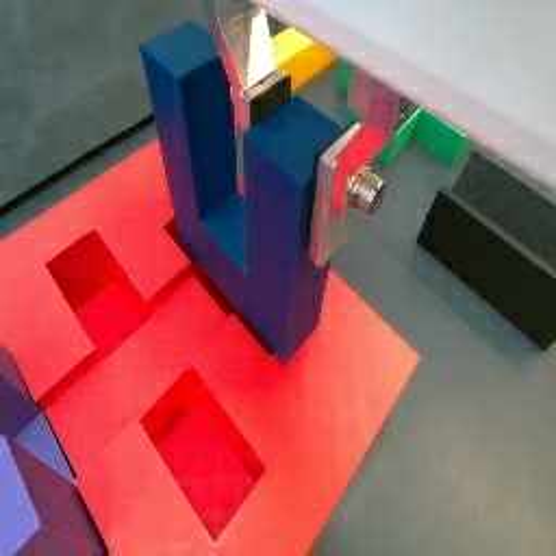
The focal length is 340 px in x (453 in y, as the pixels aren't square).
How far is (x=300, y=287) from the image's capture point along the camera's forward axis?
0.157 m

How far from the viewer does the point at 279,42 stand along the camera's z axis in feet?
1.292

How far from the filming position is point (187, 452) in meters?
0.210

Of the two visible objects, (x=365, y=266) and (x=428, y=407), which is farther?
(x=365, y=266)

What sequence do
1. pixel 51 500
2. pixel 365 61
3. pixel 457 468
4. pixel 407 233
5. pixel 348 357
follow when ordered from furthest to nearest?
pixel 407 233 > pixel 457 468 > pixel 348 357 > pixel 51 500 > pixel 365 61

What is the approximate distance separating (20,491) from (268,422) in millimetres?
106

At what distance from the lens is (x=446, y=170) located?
14.39 inches

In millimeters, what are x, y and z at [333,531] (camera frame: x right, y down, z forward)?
(37, 114, 204)

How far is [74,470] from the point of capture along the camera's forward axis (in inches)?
6.74

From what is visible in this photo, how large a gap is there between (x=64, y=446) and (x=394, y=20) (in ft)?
0.657

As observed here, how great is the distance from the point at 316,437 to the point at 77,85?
32.7 cm

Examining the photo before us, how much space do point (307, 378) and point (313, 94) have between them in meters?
0.312

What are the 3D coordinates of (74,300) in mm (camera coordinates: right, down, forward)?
(-142, 11, 244)

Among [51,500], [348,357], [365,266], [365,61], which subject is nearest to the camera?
[365,61]

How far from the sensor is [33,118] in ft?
1.003

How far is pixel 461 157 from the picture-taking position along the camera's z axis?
376mm

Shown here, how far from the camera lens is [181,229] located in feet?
0.734

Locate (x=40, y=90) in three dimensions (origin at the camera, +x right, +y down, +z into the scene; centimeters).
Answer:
(-21.2, -13.1, 30.8)

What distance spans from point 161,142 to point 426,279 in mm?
231

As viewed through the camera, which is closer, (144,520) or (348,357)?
(144,520)

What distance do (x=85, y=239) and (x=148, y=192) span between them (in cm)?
4.9

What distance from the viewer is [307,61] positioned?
0.411 m

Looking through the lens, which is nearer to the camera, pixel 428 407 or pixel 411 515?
pixel 411 515
